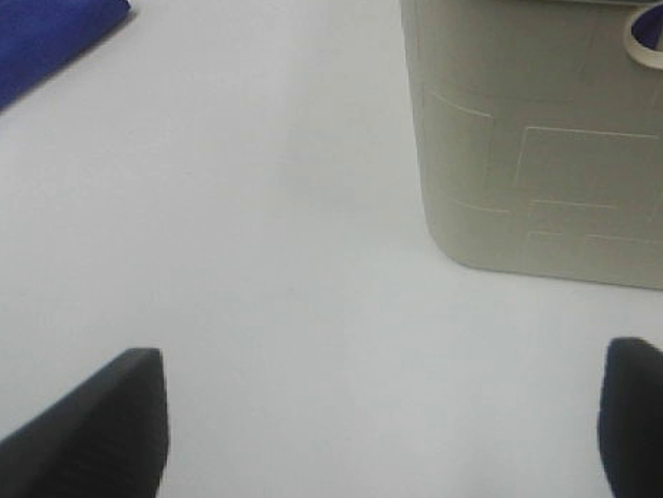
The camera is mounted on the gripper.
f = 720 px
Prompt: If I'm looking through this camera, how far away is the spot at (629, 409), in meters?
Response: Around 0.107 m.

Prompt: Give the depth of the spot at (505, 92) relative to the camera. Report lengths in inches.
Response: Around 9.8 in.

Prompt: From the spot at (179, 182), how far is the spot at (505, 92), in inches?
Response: Best guess: 9.2 in.

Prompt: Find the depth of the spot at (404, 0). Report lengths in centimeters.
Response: Roughly 24.1 cm.

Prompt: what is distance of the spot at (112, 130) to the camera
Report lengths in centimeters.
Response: I'd estimate 45.0 cm.

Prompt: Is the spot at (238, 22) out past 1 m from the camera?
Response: No

